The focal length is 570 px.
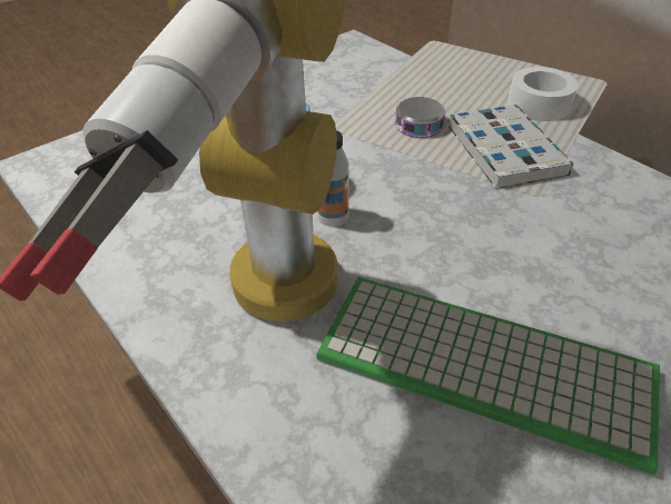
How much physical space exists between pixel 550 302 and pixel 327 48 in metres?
0.429

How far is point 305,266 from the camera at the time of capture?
26.91 inches

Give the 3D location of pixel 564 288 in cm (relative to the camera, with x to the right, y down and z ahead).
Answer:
(29.3, 4.7, 72.5)

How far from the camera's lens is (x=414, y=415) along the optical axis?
600 millimetres

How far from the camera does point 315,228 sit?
0.816 metres

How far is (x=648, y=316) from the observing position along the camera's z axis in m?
0.691

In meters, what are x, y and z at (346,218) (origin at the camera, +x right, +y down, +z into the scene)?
(0.016, -0.048, 0.822)

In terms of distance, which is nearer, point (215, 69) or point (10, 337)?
point (215, 69)

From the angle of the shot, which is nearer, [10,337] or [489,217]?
[489,217]

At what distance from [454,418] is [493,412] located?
0.134 feet

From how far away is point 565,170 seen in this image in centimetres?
88.9

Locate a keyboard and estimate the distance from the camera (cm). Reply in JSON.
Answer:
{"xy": [501, 371], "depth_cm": 62.1}

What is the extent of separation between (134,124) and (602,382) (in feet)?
1.744

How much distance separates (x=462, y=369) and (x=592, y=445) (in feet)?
0.473

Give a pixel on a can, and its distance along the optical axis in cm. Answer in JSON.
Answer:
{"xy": [420, 117], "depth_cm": 96.1}

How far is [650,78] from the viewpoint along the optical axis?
3.928 ft

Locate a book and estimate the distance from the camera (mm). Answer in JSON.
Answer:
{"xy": [509, 146], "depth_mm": 915}

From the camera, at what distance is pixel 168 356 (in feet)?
2.163

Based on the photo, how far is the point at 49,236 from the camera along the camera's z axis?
1.128 ft

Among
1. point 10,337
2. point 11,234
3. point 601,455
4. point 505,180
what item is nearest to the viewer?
point 601,455
